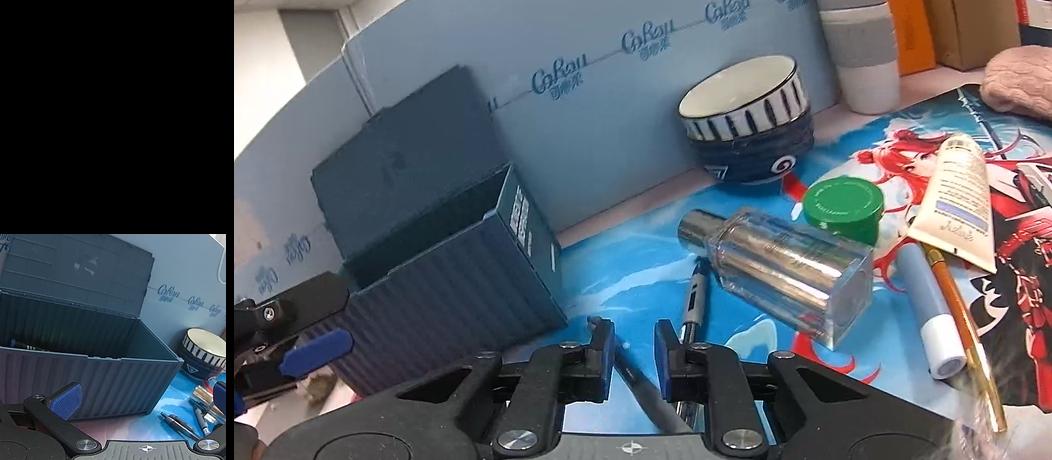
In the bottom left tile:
Q: How far from the dark blue container-style box at pixel x=81, y=361 is pixel x=194, y=319?
A: approximately 340 mm
Q: What distance separates the dark blue container-style box at pixel x=81, y=361 from the camera?
A: approximately 175 mm
Q: In terms of depth, which comes first from the camera: pixel x=50, y=313 or pixel x=182, y=403?
A: pixel x=50, y=313
